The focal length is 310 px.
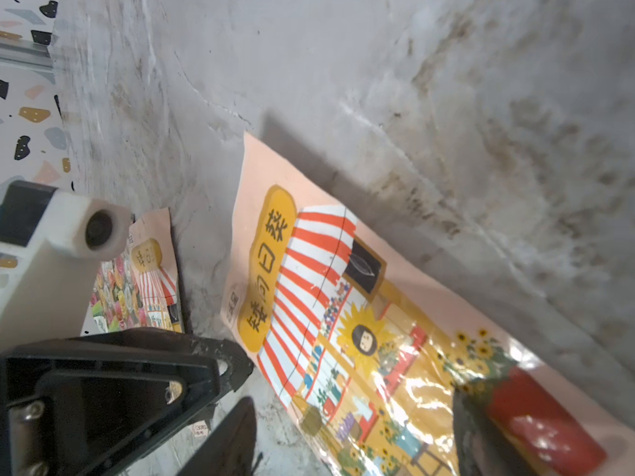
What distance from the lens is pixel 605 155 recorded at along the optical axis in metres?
0.058

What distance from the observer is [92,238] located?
0.575 feet

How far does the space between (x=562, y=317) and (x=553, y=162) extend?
0.113ft

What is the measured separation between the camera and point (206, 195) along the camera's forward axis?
0.673ft

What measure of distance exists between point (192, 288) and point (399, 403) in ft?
0.594

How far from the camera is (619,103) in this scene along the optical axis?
2.19 inches

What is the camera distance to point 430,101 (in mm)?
86

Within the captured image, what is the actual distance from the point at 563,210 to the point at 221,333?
0.662 feet

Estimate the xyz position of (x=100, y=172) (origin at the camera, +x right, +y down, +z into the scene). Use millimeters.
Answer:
(-265, -76, 424)

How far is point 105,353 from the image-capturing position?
13.7 cm

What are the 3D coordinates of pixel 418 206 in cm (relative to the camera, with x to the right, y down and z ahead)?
(3.2, -0.9, 9.3)

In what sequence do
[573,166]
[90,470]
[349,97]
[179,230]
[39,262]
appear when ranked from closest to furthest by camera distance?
1. [573,166]
2. [349,97]
3. [90,470]
4. [39,262]
5. [179,230]

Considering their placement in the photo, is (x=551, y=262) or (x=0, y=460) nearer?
(x=551, y=262)

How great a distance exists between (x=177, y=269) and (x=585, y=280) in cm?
26.0

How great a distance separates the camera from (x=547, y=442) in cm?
7.3

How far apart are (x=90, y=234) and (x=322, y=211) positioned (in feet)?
0.415

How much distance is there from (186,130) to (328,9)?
0.137 m

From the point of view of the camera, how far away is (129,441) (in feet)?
0.444

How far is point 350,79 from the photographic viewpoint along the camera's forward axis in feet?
0.351

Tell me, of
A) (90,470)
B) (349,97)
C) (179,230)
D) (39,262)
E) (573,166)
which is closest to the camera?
(573,166)

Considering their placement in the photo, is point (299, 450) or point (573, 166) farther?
point (299, 450)

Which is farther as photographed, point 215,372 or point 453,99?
point 215,372

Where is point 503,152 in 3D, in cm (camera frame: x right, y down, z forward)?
(4.7, -2.0, 7.3)
